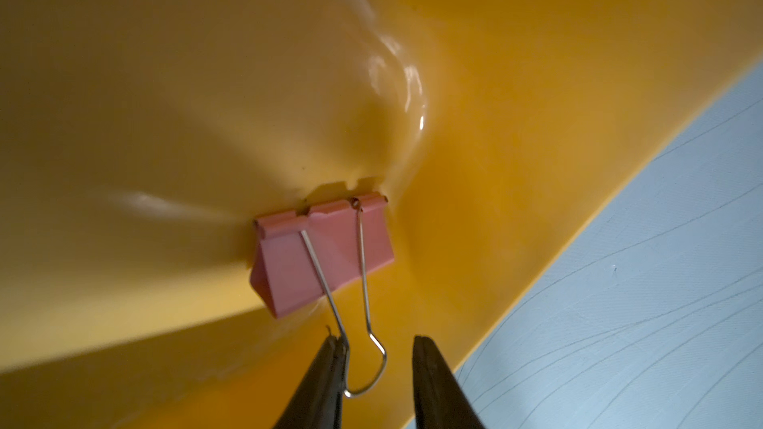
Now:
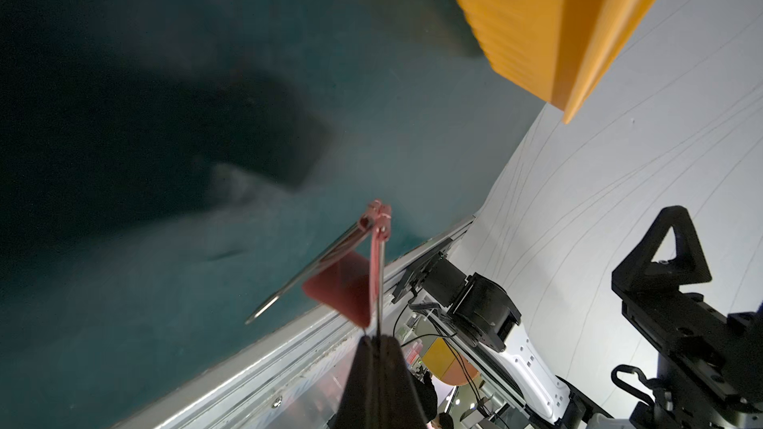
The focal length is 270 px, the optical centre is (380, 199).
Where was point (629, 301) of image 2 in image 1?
moved
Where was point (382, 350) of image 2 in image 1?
on the gripper
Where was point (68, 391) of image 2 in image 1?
out of view
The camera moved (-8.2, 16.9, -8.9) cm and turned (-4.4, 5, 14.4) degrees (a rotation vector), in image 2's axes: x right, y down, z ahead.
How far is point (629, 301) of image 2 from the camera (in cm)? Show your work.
Same point in image 1: it moved, so can't triangulate
Depth: about 24.2 cm
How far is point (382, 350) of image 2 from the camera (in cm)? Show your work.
Same point in image 1: it moves with the camera, so can't triangulate
Depth: about 8.2 cm
